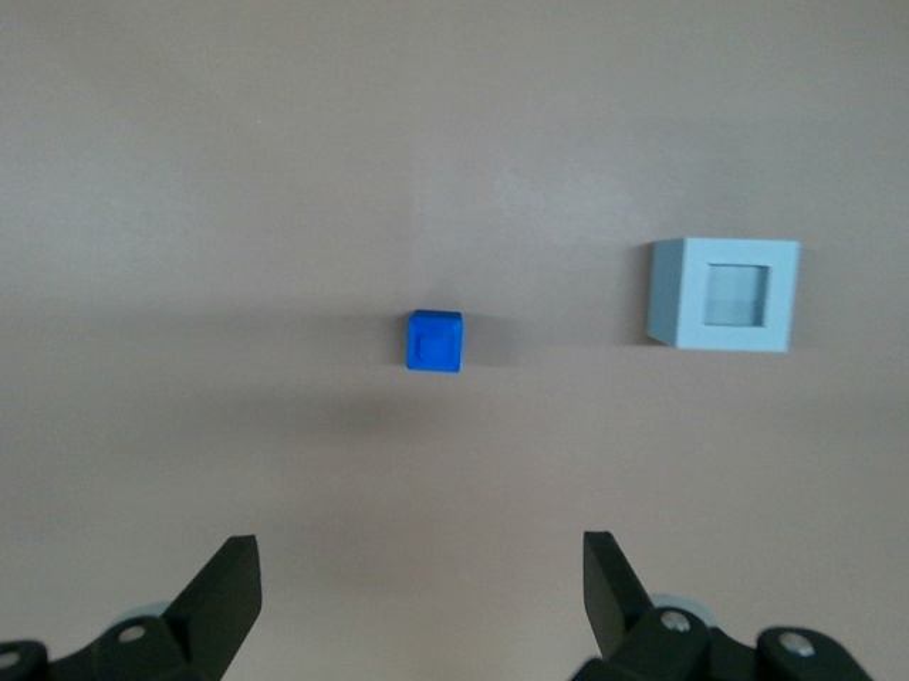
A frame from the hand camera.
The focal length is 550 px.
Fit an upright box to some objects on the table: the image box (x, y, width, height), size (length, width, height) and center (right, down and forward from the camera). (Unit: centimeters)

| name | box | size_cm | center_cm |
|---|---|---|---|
| blue cube | [648, 238, 152, 114] | [10.1, 8.9, 7.4] | [22.7, -4.2, 47.4] |

